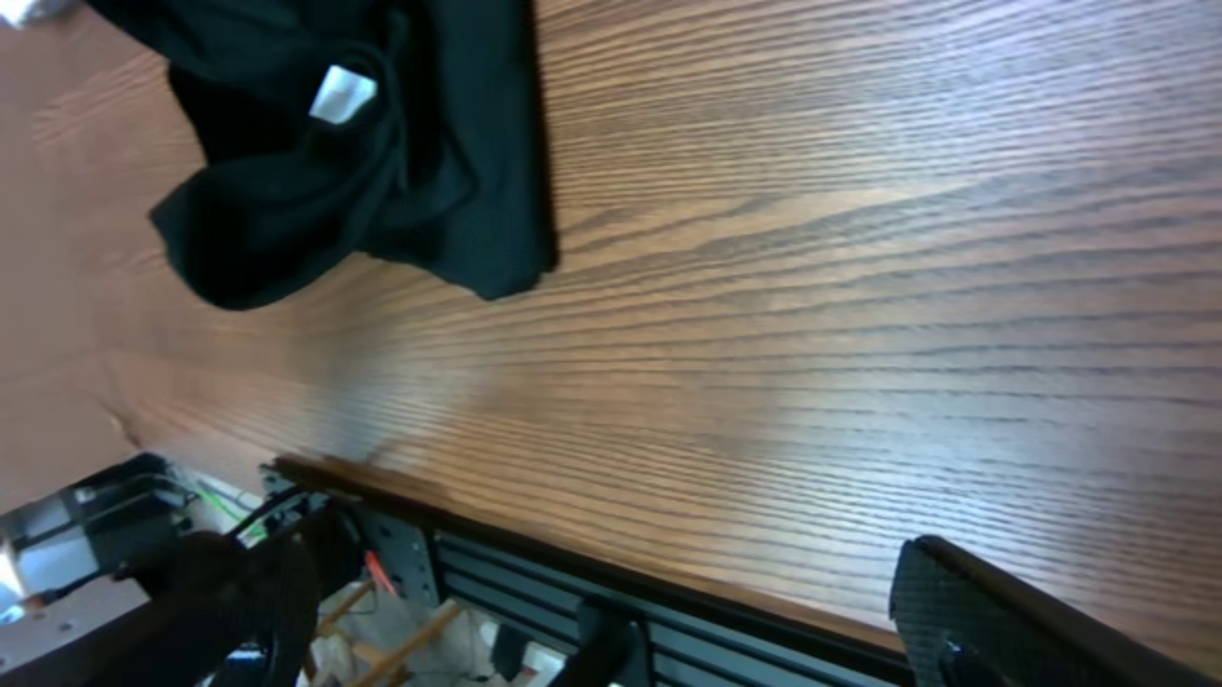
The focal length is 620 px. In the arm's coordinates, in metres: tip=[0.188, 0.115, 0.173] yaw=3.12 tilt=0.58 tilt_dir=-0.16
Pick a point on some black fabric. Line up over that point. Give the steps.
Black fabric: pixel (409, 184)
Going straight down, the gripper lands at: (868, 294)
Gap right in the picture ≈ -0.227 m
Gap up in the picture ≈ 0.031 m
Picture right, in the arm's axes = (cos(yaw), sin(yaw)) = (cos(3.12), sin(3.12)) = (-1.000, 0.022)
Picture up, in the arm's axes = (-sin(yaw), cos(yaw)) = (-0.022, -1.000)
Move = gap right * picture right + gap up * picture up = -0.227 * (-1.000, 0.022) + 0.031 * (-0.022, -1.000) = (0.226, -0.036) m
New position = tip + move = (0.188, 0.115) + (0.226, -0.036) = (0.414, 0.079) m
Distance to move = sqrt(0.226^2 + (-0.036)^2) = 0.229 m
Lined up already (within 0.02 m)? 0.229 >= 0.02, so no
